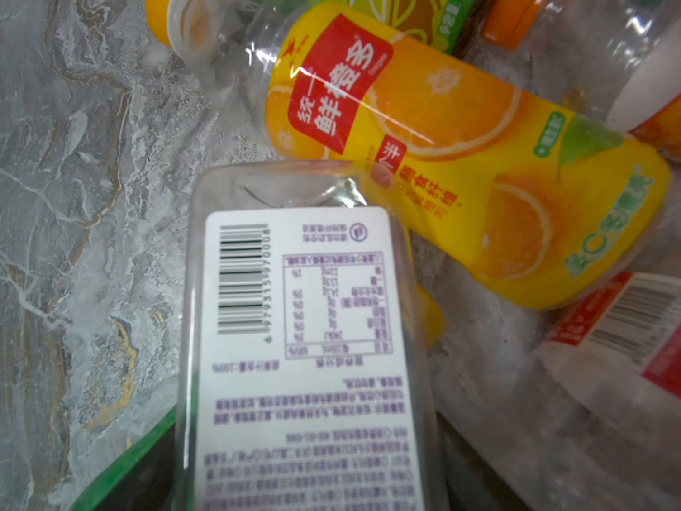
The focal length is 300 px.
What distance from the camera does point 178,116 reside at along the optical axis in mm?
171

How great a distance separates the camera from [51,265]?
6.12 inches

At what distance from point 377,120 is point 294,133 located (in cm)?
3.4

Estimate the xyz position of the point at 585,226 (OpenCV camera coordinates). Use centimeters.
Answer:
(6.9, -0.8, 9.4)

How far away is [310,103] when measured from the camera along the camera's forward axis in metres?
0.110

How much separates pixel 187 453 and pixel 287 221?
5.8 centimetres

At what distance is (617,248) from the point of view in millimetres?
94

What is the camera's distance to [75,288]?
0.503ft

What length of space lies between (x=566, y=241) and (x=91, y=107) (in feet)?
0.817

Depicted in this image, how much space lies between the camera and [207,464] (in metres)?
0.067

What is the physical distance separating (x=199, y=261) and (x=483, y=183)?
0.088 metres

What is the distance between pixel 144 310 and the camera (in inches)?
5.93

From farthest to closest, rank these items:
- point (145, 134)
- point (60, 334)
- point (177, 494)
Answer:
point (145, 134) → point (60, 334) → point (177, 494)

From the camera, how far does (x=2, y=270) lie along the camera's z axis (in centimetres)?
15.5

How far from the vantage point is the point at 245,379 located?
73mm

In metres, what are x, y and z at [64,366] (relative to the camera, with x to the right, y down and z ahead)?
(-0.147, 0.056, 0.146)

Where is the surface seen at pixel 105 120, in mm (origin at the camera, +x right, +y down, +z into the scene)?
(-145, -78, 172)

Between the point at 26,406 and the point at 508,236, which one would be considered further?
the point at 26,406

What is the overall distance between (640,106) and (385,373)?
13.9 centimetres

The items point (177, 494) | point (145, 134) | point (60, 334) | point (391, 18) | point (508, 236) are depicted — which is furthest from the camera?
point (145, 134)

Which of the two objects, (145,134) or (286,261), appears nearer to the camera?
(286,261)

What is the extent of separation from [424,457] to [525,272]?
62 millimetres

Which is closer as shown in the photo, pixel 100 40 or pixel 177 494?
pixel 177 494
